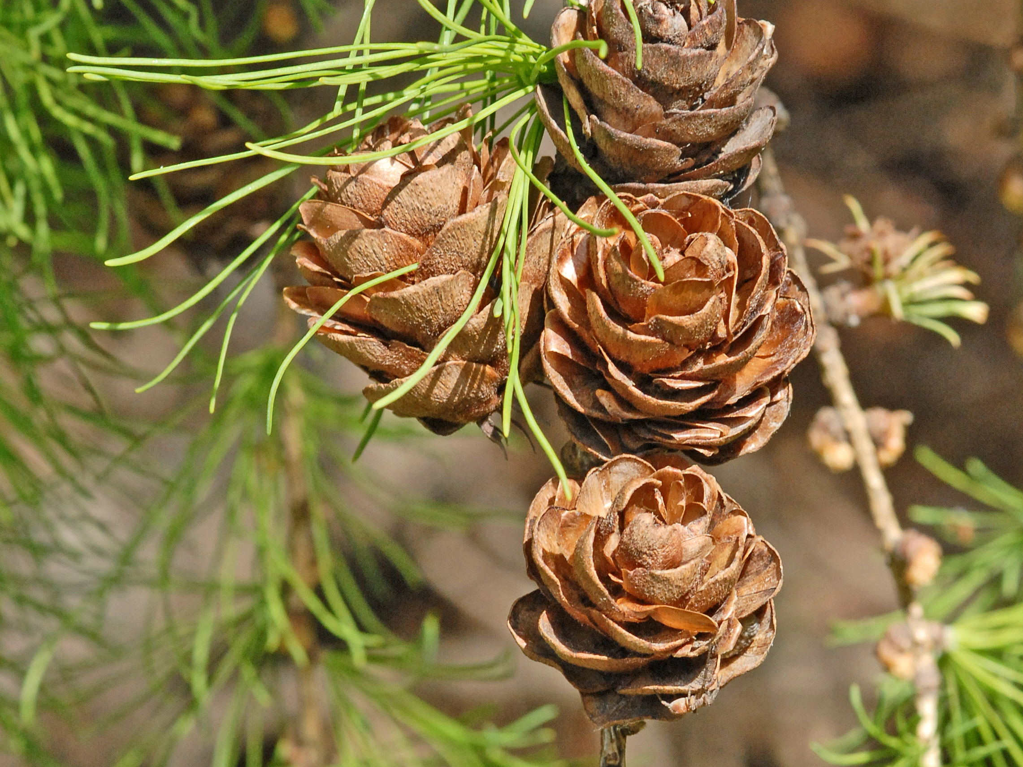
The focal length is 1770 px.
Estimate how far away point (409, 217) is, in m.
0.15
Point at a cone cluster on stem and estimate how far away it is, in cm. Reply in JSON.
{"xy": [598, 539], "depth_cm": 14.4}
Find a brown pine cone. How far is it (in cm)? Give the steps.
Position in the image: (443, 278)
Endpoints: (391, 119), (443, 431)
Size in pixels = sqrt((443 - 391)^2 + (431 - 119)^2) = 316 px
Actual size: about 2.7 cm
Distance = focal length * actual size / size in pixels = 1770 * 2.7 / 316 = 15.1 cm
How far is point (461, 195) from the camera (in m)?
0.15
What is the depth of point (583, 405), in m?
0.15
